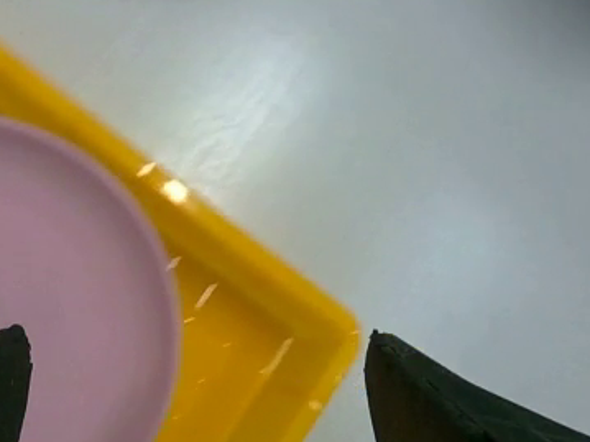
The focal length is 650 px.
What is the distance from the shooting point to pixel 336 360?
1.106 ft

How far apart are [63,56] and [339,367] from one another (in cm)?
23.6

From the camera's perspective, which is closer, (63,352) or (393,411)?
(393,411)

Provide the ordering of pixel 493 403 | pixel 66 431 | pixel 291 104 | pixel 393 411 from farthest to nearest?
pixel 291 104 > pixel 66 431 > pixel 393 411 > pixel 493 403

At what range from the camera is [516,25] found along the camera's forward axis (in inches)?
18.81

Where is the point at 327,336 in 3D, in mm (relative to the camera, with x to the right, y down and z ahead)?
(17, 62, 348)

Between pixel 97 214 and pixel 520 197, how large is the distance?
295 mm

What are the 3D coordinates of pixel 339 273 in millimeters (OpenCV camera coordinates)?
(27, 33, 409)

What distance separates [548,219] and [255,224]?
21.1 cm

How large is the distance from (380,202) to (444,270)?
0.06 m

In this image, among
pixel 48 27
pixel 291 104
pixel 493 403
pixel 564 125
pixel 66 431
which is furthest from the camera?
pixel 564 125

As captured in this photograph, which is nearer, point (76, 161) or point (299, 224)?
point (76, 161)

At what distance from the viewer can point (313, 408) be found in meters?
0.33

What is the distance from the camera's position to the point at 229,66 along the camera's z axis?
40.3cm

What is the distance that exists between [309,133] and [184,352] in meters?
0.16

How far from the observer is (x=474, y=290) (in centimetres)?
44.0

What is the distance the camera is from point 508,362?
1.447 ft

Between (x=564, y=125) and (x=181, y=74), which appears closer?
(x=181, y=74)

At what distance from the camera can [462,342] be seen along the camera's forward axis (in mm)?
431

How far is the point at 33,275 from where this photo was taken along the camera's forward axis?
0.29 meters

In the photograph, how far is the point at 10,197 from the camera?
0.29m

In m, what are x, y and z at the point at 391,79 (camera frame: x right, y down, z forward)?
(0.063, -0.092, 0.439)

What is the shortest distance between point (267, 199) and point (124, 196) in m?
0.12
